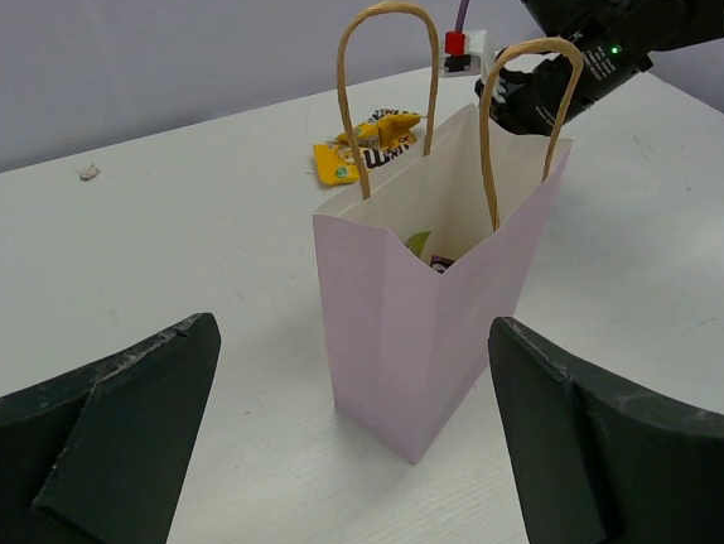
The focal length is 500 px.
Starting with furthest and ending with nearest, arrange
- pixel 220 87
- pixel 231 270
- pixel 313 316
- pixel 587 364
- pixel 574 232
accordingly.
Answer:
pixel 220 87 → pixel 574 232 → pixel 231 270 → pixel 313 316 → pixel 587 364

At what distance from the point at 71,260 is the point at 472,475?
0.440 metres

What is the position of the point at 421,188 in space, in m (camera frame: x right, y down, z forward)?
(0.040, -0.056, 0.332)

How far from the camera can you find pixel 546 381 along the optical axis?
0.101 m

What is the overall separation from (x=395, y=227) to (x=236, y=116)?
447 millimetres

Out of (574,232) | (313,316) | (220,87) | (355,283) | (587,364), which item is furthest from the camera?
(220,87)

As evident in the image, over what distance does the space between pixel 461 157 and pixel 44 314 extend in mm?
405

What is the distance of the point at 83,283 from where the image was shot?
49.1 cm

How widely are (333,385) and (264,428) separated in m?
0.068

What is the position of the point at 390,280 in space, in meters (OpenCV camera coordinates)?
(0.015, 0.004, 0.252)

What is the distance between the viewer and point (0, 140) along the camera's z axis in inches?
23.35

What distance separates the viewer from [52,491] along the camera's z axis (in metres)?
0.076

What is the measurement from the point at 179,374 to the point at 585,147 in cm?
65.1

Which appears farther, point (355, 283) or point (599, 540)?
point (355, 283)

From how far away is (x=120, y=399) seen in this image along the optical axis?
0.313 ft

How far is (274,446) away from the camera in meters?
0.384

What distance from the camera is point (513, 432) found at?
124 millimetres

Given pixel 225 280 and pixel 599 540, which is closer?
pixel 599 540

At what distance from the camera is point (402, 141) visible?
0.607m

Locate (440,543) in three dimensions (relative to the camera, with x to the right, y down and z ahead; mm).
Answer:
(55, 187, 339)

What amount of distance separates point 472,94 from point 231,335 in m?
0.513

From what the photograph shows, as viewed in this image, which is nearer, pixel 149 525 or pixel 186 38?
pixel 149 525

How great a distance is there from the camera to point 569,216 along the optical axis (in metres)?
0.556
